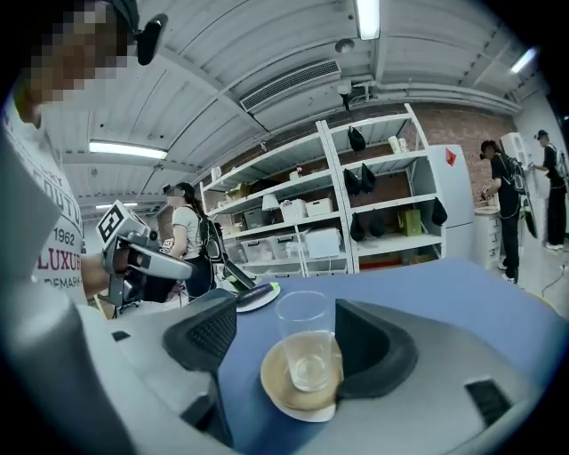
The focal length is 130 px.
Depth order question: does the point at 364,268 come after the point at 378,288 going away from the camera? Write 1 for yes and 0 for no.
1
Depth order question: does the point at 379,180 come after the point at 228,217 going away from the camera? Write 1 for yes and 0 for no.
0
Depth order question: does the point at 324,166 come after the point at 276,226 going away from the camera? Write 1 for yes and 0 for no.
1
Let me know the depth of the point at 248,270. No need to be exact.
1.7 meters.
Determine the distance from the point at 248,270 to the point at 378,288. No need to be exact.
1.7 meters.
